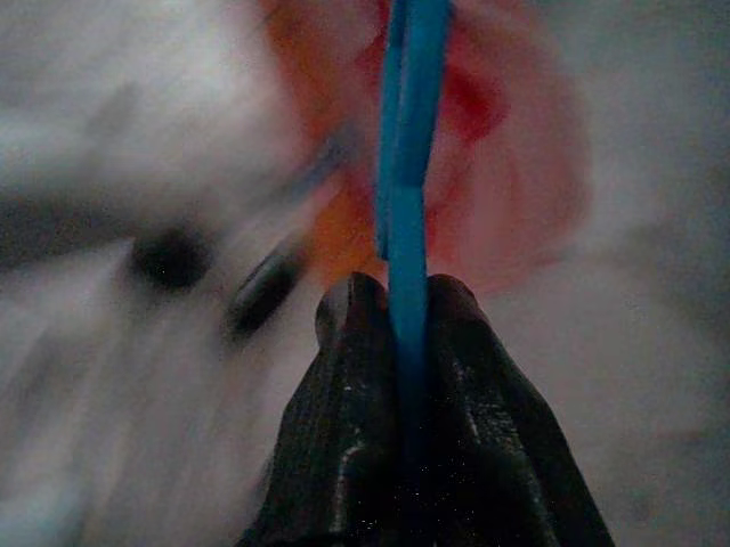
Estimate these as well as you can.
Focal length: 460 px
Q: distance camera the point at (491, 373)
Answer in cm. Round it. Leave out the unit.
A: 6
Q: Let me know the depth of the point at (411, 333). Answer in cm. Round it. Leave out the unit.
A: 7
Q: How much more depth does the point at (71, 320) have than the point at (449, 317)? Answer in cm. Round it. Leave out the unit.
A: 72
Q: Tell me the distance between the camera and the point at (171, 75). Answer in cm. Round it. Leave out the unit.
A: 87
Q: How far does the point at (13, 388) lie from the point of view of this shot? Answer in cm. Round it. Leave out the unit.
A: 79
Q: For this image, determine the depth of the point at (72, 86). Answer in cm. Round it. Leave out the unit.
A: 90
